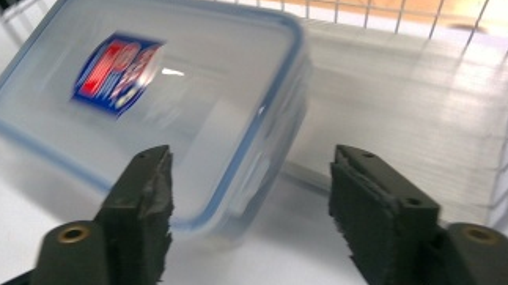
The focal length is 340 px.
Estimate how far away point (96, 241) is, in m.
0.067
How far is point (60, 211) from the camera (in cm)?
24.2
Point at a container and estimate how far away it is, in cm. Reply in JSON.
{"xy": [217, 107], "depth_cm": 17.6}
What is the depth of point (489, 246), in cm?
6.2
